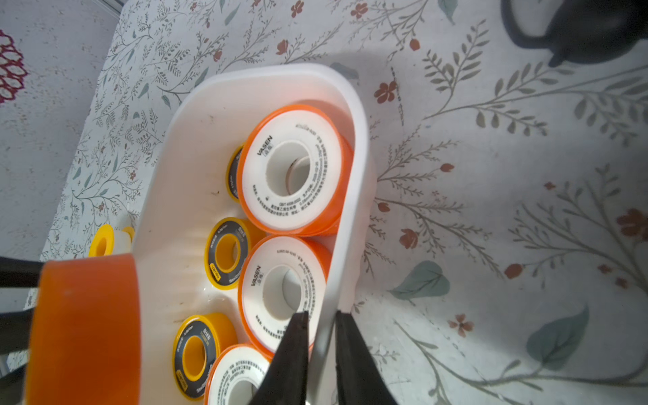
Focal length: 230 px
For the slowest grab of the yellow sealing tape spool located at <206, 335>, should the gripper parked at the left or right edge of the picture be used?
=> right
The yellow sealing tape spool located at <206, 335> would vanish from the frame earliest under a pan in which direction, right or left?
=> right
